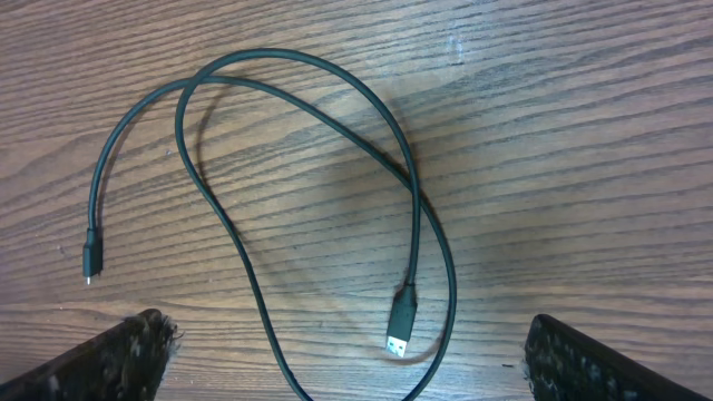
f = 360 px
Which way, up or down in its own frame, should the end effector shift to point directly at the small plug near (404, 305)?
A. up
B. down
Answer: B. down
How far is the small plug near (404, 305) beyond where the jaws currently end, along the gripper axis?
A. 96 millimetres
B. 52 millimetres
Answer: A. 96 millimetres
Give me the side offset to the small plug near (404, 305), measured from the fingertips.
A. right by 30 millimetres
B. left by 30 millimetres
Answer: A. right by 30 millimetres
